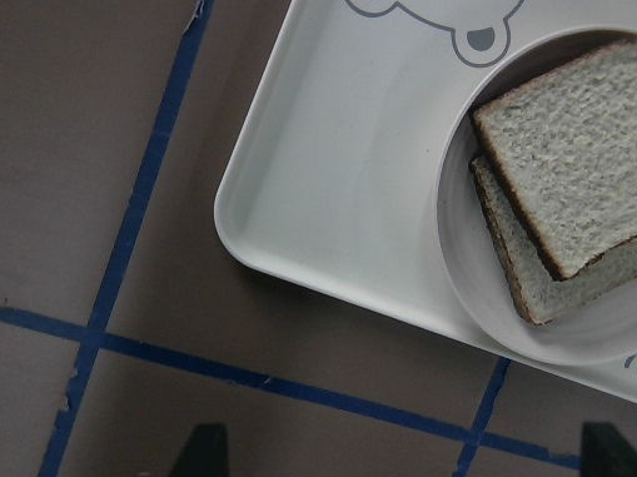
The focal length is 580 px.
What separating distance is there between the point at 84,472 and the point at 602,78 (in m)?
0.38

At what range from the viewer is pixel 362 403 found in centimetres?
37.5

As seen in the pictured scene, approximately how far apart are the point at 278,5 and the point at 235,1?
2.4 centimetres

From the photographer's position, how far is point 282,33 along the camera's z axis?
319 mm

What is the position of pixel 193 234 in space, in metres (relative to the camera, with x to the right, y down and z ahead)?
(-0.074, -0.002, 0.349)

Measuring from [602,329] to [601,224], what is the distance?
10.2 centimetres

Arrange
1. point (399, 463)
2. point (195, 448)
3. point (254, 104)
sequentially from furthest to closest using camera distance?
point (399, 463) > point (254, 104) > point (195, 448)

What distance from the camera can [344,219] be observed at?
35.3cm

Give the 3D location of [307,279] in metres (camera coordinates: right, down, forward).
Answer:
(-0.007, 0.025, 0.349)

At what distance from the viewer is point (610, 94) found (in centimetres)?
29.6

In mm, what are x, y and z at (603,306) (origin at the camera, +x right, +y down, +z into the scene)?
(189, 45, 373)

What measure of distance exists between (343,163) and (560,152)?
123 mm

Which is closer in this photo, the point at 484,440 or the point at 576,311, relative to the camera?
the point at 576,311

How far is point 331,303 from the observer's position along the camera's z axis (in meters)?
0.36

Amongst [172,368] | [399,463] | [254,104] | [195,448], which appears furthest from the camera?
[399,463]

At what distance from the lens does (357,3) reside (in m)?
0.32

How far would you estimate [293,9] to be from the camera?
31.6 centimetres

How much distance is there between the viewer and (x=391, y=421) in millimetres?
380

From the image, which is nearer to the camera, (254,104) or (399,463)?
(254,104)

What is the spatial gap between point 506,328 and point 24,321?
0.28 metres

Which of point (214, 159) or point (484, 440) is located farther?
point (484, 440)

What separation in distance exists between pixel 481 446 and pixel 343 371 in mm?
110

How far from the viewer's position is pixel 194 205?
0.35 meters
